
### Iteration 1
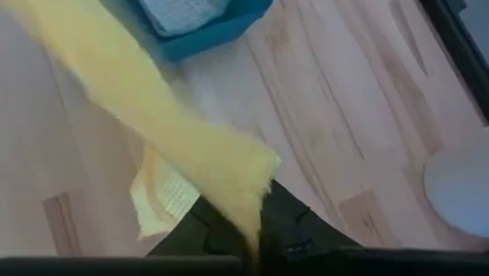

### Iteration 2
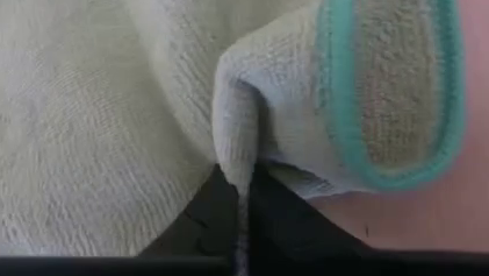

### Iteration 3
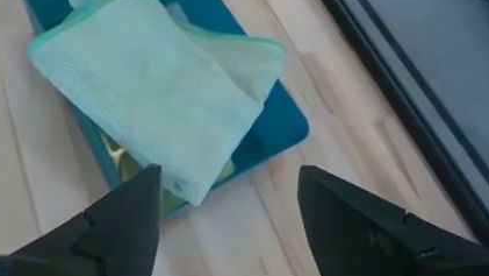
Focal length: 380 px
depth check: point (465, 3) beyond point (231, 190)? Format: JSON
{"estimate": true}

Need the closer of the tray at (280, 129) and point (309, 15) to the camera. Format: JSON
{"estimate": "tray at (280, 129)"}

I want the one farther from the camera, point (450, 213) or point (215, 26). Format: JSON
{"estimate": "point (450, 213)"}

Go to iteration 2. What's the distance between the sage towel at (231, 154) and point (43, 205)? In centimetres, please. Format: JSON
{"estimate_cm": 5.9}

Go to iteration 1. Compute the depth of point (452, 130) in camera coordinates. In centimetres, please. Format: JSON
{"estimate_cm": 46.2}

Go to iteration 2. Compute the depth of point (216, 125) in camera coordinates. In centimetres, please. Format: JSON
{"estimate_cm": 9.4}

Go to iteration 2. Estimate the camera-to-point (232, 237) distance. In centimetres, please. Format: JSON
{"estimate_cm": 6.8}

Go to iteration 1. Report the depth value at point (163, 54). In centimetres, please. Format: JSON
{"estimate_cm": 36.6}

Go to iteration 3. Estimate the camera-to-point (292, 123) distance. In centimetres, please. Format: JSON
{"estimate_cm": 37.5}

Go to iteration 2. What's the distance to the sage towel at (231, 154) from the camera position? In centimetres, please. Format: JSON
{"estimate_cm": 9.4}

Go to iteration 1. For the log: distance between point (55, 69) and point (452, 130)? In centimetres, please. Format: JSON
{"estimate_cm": 44.1}

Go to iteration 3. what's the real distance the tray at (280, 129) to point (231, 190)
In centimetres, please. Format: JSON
{"estimate_cm": 7.8}

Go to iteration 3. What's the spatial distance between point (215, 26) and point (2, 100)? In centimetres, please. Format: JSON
{"estimate_cm": 22.9}

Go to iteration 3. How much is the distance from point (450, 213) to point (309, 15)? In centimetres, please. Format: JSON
{"estimate_cm": 30.9}

